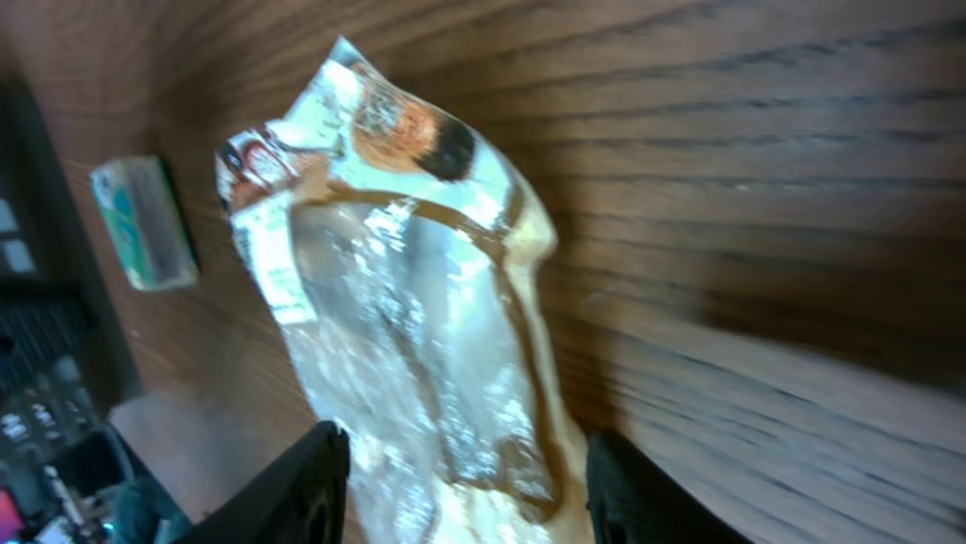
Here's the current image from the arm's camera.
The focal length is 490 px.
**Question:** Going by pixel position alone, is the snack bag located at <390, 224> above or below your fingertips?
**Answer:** above

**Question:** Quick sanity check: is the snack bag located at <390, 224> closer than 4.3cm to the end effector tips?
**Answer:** no

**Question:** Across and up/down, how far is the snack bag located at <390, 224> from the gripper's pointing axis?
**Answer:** left by 2.3cm; up by 3.0cm

